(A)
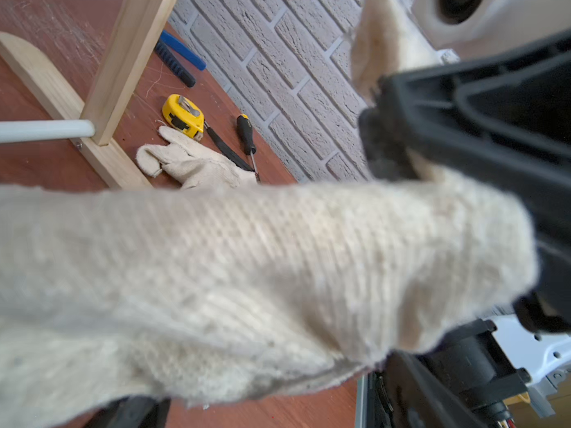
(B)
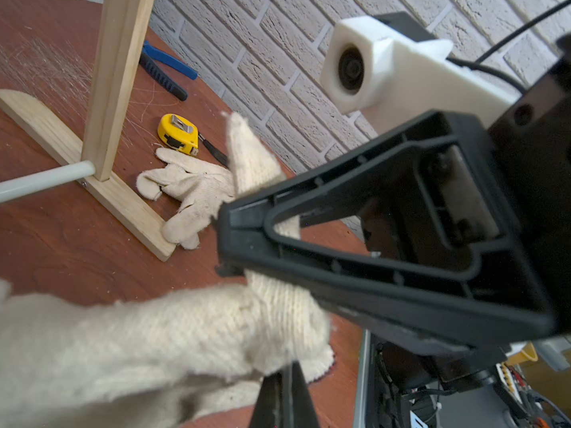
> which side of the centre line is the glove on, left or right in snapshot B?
left
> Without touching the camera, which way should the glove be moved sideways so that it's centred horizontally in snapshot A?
right
